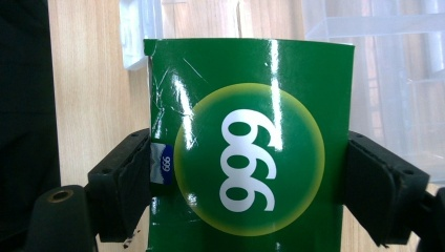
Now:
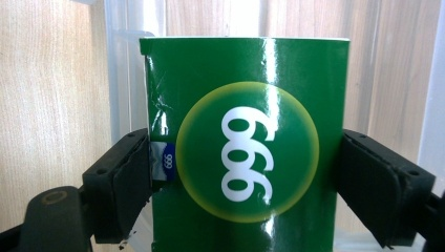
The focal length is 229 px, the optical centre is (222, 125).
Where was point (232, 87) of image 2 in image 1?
moved
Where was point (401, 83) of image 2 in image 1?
hidden
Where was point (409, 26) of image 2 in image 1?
hidden
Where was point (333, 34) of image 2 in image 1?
hidden
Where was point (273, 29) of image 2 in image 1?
hidden
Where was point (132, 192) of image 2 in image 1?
on the gripper
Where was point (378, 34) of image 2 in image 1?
hidden
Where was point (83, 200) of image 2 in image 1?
on the gripper
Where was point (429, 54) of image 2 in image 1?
[360, 77]
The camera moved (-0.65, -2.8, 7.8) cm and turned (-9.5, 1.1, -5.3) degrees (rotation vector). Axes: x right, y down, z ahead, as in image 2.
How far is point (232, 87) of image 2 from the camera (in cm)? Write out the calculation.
In image 1: it moved, so can't triangulate
Depth ≈ 7.7 cm
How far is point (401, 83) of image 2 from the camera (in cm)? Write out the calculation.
In image 1: hidden, so can't triangulate
Depth ≈ 20.1 cm
